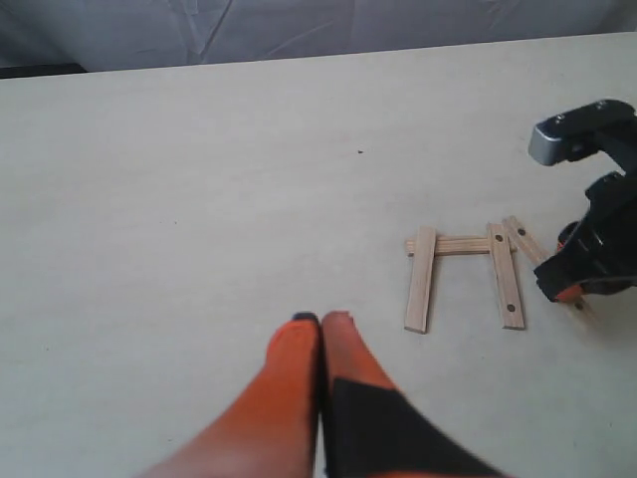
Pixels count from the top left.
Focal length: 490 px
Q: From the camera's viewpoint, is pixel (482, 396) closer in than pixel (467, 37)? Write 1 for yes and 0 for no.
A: 1
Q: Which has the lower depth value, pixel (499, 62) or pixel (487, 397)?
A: pixel (487, 397)
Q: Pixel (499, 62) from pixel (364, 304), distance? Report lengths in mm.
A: 470mm
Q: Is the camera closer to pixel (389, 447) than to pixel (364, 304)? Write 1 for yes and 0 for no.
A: 1
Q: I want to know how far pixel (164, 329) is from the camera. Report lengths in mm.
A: 409mm
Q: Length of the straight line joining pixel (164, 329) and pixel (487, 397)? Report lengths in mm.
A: 268mm
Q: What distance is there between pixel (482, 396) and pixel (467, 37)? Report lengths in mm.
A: 684mm
